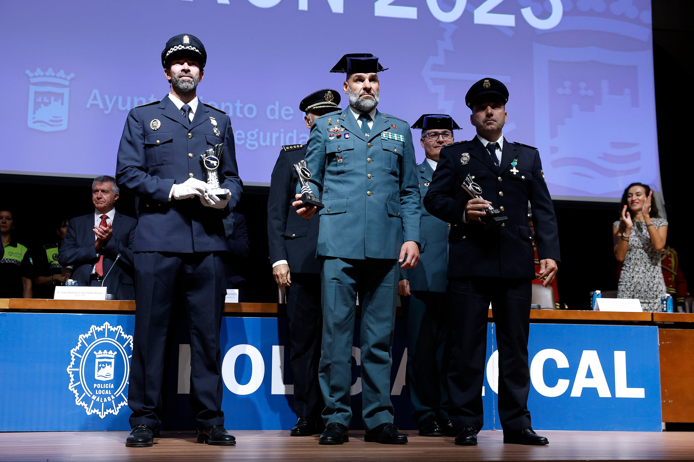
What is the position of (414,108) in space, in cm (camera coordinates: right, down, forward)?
(56, -101, 514)

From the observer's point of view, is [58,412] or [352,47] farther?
[352,47]

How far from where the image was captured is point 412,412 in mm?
3482

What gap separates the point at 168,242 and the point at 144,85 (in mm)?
2651

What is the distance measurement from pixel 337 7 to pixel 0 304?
136 inches

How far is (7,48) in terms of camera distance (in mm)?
4676

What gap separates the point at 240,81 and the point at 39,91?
1495 mm

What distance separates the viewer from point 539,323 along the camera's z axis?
358 centimetres

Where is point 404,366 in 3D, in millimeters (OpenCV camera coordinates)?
(320, 756, 3490)

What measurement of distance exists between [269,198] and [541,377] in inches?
71.8

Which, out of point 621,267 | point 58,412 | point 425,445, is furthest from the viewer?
point 621,267

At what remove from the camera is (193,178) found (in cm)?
266

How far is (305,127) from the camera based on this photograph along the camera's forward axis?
5.04 meters

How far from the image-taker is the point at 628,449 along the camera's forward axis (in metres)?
2.59

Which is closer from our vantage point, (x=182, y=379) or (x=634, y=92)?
(x=182, y=379)

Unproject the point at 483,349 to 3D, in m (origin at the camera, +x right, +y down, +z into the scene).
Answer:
(0.61, 0.53, 2.79)

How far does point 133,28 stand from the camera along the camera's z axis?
4859mm

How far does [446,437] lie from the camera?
9.73 ft

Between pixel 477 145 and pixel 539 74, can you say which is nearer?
pixel 477 145

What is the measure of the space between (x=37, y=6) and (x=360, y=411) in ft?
12.7

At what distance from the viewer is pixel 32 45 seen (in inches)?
186

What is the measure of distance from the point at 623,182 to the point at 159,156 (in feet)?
13.3

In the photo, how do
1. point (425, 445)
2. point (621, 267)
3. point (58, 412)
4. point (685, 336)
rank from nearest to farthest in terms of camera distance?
1. point (425, 445)
2. point (58, 412)
3. point (685, 336)
4. point (621, 267)
